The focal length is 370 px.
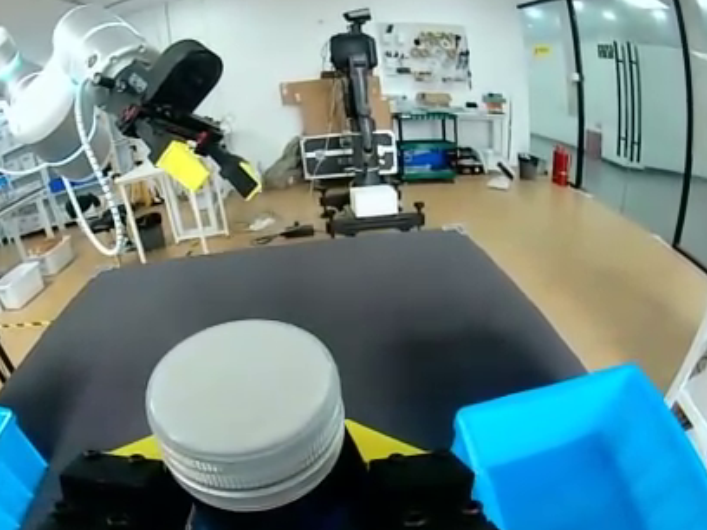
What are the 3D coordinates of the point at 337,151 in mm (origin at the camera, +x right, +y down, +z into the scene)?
(-129, -1086, 3399)

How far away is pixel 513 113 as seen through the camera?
13.857ft

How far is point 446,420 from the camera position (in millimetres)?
285

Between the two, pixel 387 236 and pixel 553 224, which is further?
pixel 553 224

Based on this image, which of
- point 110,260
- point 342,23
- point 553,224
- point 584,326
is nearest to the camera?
point 584,326

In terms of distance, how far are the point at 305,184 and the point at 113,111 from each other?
147.56 inches

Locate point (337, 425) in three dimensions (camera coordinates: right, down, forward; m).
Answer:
(-0.003, 0.033, 0.072)

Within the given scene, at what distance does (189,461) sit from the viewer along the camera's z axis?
0.057 meters

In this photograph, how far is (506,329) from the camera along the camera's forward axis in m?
0.389

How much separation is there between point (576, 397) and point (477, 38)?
4810mm

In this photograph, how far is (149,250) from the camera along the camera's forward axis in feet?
8.367

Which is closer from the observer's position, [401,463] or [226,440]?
[226,440]

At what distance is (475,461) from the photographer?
6.95 inches

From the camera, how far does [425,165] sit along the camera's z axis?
12.926 ft

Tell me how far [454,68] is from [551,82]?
1.245 m

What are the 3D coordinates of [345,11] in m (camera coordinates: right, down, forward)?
(0.065, -2.891, 3.453)

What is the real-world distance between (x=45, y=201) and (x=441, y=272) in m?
4.721

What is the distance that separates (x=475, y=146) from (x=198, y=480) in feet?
15.842

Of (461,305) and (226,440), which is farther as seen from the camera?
(461,305)

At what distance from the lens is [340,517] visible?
80 millimetres

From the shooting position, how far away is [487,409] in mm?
205

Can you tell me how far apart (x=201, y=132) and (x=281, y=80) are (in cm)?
390.3

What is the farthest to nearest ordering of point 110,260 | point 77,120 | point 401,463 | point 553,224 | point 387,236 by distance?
1. point 553,224
2. point 110,260
3. point 387,236
4. point 77,120
5. point 401,463
